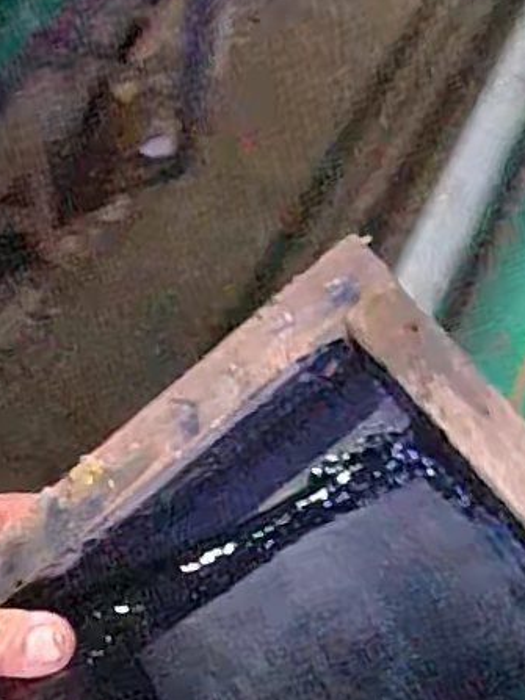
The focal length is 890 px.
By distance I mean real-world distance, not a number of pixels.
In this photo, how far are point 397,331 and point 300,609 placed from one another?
11.9cm

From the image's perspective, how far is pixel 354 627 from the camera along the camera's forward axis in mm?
353

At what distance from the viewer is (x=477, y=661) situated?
0.340m

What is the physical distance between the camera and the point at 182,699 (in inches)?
13.68

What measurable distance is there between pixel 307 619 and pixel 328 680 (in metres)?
0.025

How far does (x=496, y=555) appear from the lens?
0.348 metres

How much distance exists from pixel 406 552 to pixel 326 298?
0.105 m

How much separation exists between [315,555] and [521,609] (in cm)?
7.9

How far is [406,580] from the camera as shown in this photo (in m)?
0.354

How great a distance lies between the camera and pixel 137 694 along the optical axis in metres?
0.346

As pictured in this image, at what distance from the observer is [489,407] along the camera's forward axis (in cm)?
31.5

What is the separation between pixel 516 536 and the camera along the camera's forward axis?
13.63 inches

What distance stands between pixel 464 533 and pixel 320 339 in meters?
0.095

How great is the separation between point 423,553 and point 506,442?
6.7 cm

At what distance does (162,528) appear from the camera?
0.365m

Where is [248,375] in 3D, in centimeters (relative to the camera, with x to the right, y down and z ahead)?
(-0.6, 1.1, 34.1)

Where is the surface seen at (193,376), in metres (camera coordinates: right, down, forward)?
(-0.027, 0.012, 0.346)

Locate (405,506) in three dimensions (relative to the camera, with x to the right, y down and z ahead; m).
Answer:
(0.056, 0.063, 0.357)
